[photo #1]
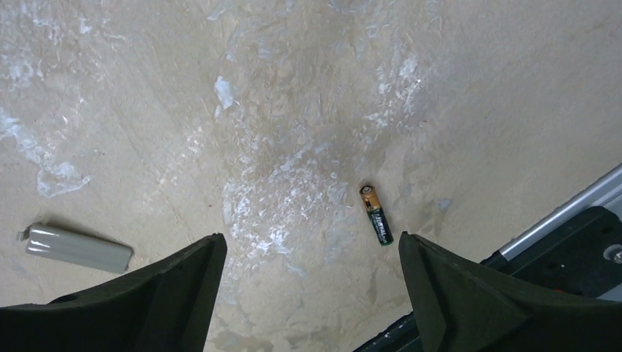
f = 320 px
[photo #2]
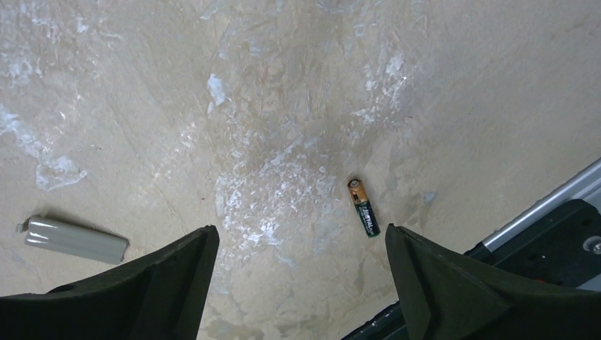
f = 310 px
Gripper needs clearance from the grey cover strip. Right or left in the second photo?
Right
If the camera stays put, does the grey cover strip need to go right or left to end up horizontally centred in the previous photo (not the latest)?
Right
